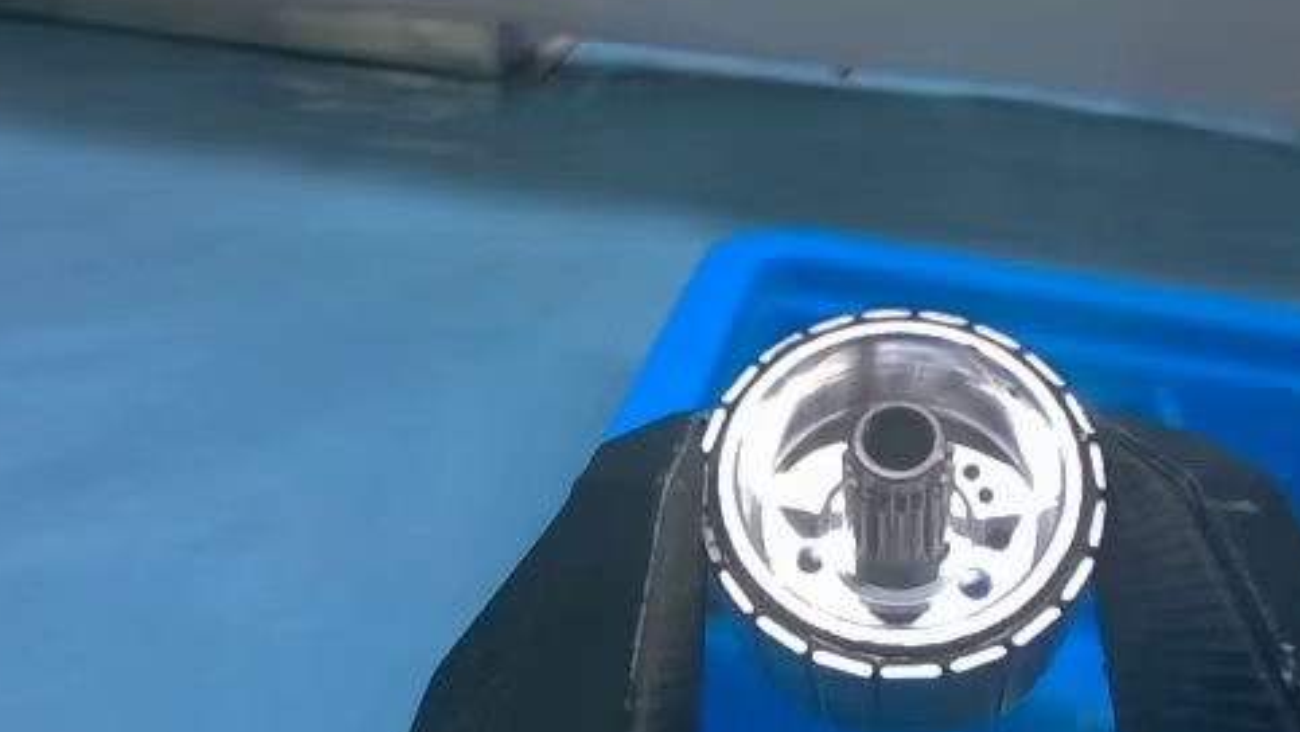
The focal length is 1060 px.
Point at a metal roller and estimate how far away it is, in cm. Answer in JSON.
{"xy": [903, 520], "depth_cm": 8.6}
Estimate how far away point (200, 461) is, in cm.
26.6
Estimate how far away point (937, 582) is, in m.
0.089
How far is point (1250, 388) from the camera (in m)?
0.257
